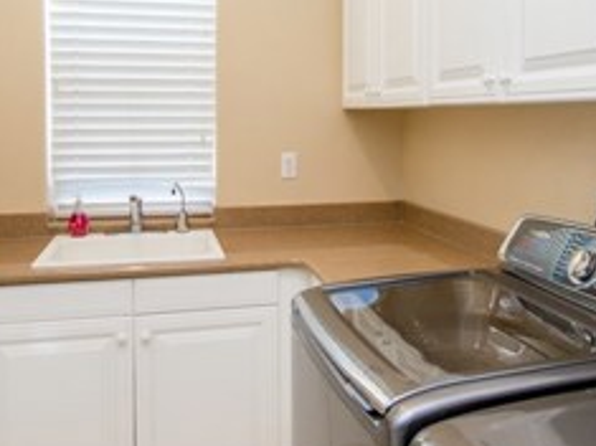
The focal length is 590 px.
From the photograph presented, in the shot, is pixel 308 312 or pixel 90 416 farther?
pixel 90 416

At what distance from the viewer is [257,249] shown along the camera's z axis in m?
2.21

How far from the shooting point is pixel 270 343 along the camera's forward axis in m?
2.10

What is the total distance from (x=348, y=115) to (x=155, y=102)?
83 centimetres

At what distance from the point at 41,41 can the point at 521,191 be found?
188cm

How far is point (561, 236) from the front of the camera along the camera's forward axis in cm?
134

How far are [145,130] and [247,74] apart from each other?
48 cm

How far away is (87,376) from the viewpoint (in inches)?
78.2

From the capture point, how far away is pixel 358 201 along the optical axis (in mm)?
2651

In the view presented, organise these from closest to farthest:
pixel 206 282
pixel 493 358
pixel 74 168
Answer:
pixel 493 358, pixel 206 282, pixel 74 168

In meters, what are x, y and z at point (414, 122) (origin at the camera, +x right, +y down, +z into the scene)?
(0.52, -0.46, 2.54)

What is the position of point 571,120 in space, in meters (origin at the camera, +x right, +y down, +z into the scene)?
(0.77, -0.30, 1.60)

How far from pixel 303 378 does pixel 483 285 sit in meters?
0.47

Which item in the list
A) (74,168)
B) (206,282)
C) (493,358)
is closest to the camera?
(493,358)

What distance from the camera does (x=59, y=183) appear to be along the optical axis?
2.42 metres

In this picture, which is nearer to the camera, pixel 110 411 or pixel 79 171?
pixel 110 411

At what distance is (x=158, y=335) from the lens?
2.01 m

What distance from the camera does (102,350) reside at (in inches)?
77.9

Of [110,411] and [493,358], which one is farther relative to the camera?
[110,411]

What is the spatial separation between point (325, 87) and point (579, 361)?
5.91 ft

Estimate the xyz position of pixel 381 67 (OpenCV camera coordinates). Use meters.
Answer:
(0.30, -0.57, 2.06)

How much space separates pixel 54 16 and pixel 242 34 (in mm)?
741

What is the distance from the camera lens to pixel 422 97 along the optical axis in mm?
1785
